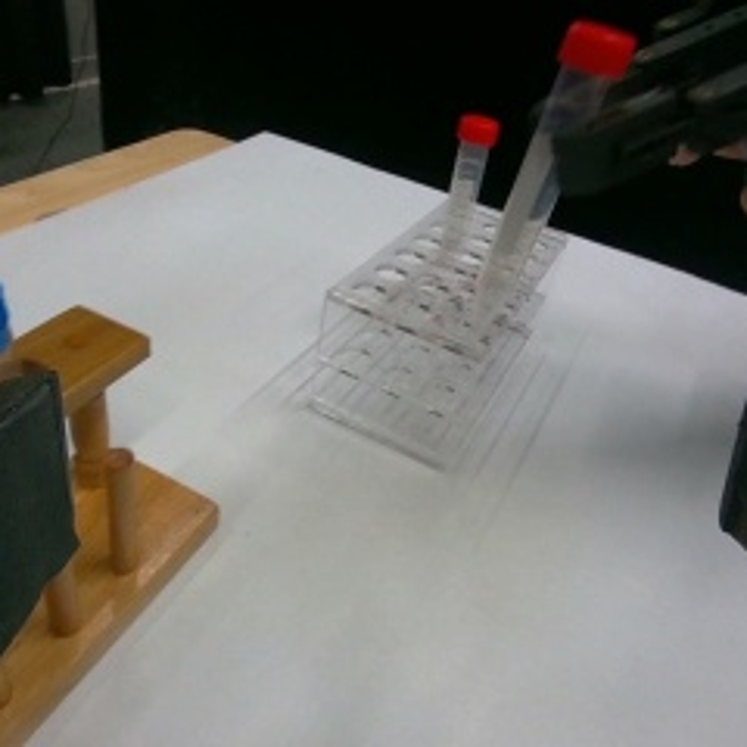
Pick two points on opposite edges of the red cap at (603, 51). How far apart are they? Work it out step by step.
Real size ≈ 2.2 cm
Endpoints: (563, 38), (628, 60)
Apparent size = √((628 − 563)² + (60 − 38)²) = 69 px
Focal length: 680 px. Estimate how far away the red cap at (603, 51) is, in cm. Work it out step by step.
Distance = focal length × real size / apparent size = 680 × 2.2 / 69 = 21.7 cm
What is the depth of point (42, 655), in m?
0.219
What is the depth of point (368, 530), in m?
0.298
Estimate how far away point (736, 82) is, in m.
0.210
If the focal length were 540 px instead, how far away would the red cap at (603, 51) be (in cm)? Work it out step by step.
Distance = focal length × real size / apparent size = 540 × 2.2 / 69 = 17.2 cm
